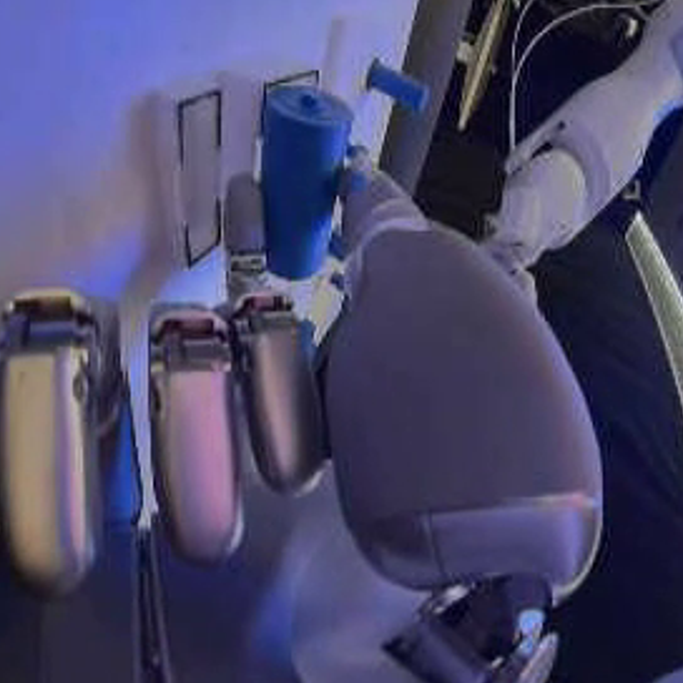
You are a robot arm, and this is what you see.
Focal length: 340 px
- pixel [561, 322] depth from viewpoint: 55.1 inches
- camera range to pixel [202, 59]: 3.7 inches
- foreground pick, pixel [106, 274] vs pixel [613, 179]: pixel [106, 274]
